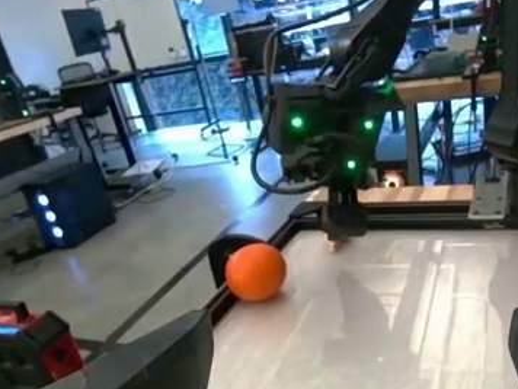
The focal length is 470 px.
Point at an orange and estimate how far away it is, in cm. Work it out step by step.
Location: (256, 265)
Edge pixels: (226, 272), (285, 272)
Span in the image = 285 - 226 = 59 px
True span ≈ 7.4 cm
Depth = focal length × true span / span in the image = 470 × 7.4 / 59 = 58.9 cm
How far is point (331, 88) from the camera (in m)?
0.507
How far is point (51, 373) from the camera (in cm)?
159.0
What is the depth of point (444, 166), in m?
2.442
